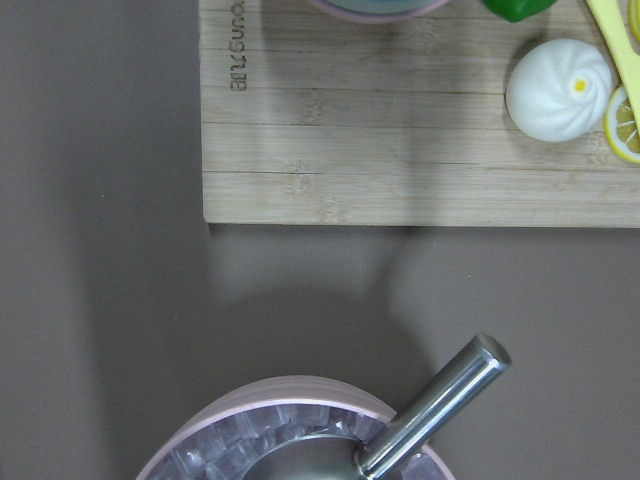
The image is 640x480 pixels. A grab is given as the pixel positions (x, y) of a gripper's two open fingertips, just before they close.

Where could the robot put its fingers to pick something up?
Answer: [[534, 28], [562, 157]]

